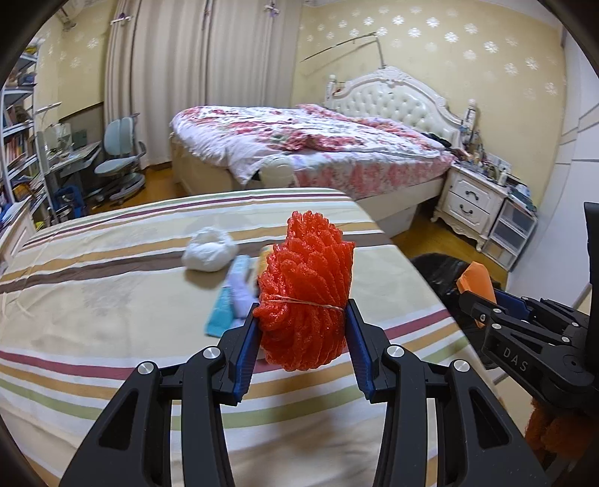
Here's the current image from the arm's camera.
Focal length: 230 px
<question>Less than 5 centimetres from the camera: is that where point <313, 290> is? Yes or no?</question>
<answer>No.</answer>
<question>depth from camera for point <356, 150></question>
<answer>It's about 84 centimetres away.</answer>
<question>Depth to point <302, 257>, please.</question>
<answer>The camera is 11 centimetres from point <302, 257>.</answer>
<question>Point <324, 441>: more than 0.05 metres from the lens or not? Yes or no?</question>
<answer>Yes.</answer>
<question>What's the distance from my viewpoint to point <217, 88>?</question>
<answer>About 210 centimetres from the camera.</answer>
